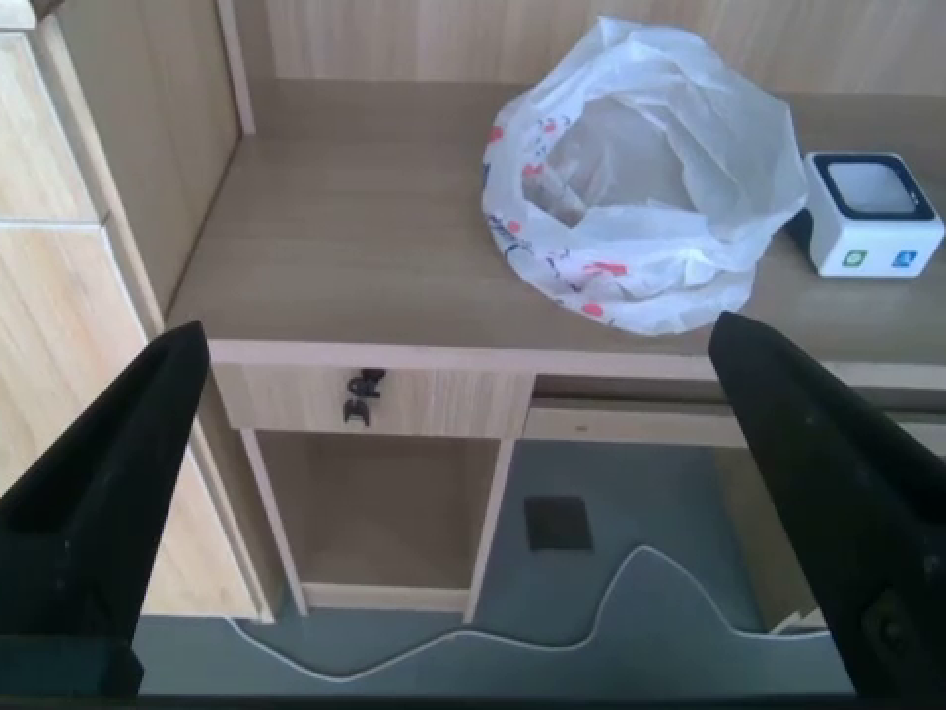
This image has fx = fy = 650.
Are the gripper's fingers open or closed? They are open
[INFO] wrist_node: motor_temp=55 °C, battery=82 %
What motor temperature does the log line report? 55 °C
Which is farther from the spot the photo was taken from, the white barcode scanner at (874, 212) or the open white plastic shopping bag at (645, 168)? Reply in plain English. Out of the white barcode scanner at (874, 212) and the open white plastic shopping bag at (645, 168), the one further from the camera is the open white plastic shopping bag.
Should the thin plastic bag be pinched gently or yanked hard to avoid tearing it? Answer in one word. Gently
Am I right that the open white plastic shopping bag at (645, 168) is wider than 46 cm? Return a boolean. False
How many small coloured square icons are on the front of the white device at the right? There are two small coloured square icons on it.
